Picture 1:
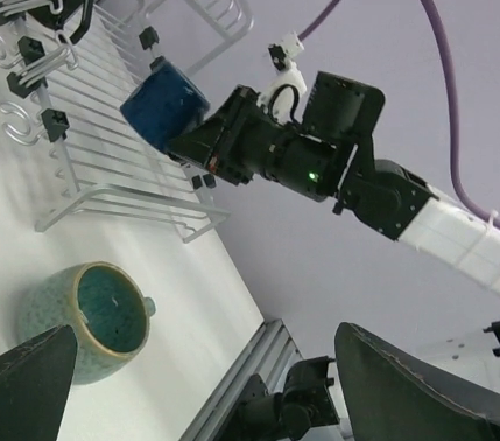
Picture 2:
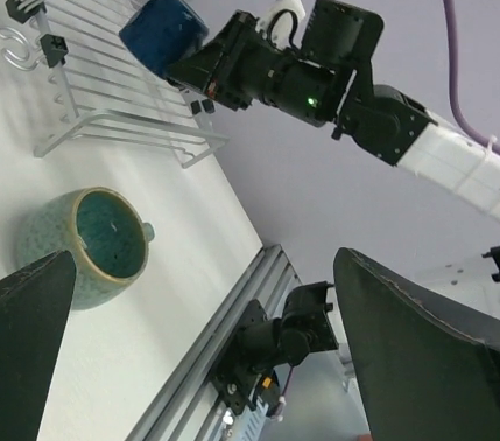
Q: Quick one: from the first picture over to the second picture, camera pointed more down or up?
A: down
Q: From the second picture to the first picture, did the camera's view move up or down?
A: up
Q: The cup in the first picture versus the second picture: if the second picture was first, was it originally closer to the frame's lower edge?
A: no
